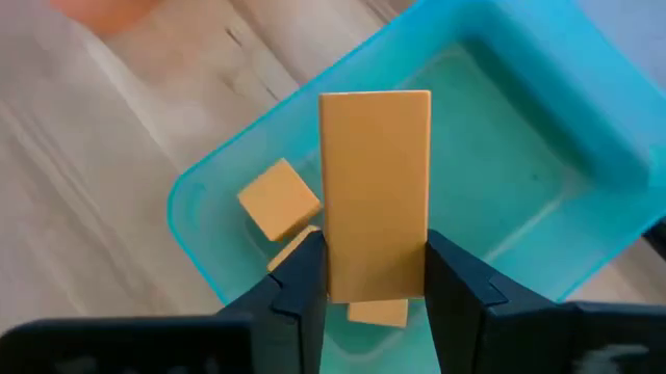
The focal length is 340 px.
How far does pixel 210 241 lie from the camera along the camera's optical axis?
0.518 feet

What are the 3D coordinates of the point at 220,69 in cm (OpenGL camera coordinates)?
(-7.4, 7.4, -20.9)

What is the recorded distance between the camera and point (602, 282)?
190mm

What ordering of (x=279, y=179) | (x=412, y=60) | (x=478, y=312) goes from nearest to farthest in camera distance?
(x=478, y=312), (x=279, y=179), (x=412, y=60)

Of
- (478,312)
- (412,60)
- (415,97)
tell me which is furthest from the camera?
(412,60)

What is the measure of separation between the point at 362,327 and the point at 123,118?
189 millimetres

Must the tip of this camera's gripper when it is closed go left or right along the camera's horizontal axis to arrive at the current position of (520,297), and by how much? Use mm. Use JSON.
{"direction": "right", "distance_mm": 24}

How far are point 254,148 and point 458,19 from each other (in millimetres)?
128

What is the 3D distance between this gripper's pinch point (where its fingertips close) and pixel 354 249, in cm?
1.7

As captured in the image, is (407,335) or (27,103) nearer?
(407,335)

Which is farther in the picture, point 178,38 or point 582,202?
point 178,38

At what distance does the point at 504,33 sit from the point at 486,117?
0.047 metres

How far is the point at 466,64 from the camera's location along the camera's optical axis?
20.5cm

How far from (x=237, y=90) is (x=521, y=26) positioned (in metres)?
0.159

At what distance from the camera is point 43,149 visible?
0.202m

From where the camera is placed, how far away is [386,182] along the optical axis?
0.091 m

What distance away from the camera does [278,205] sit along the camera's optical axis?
169mm

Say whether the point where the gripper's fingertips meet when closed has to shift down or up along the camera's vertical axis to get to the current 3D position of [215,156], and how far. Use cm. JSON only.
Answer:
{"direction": "up", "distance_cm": 3.2}

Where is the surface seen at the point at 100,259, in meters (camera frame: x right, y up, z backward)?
(-0.138, -0.041, -0.193)

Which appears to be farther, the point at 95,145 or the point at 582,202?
the point at 95,145

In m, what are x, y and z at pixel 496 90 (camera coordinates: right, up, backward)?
(0.095, 0.058, -0.202)

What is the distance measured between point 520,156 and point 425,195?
0.136 m

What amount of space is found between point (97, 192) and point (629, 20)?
344mm

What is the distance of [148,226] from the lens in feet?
0.642

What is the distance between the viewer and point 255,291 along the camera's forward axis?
0.068 m

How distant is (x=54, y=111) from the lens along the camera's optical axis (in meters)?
0.205

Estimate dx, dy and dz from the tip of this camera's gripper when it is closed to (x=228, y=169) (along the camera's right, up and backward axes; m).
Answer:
(-0.062, 0.027, -0.047)
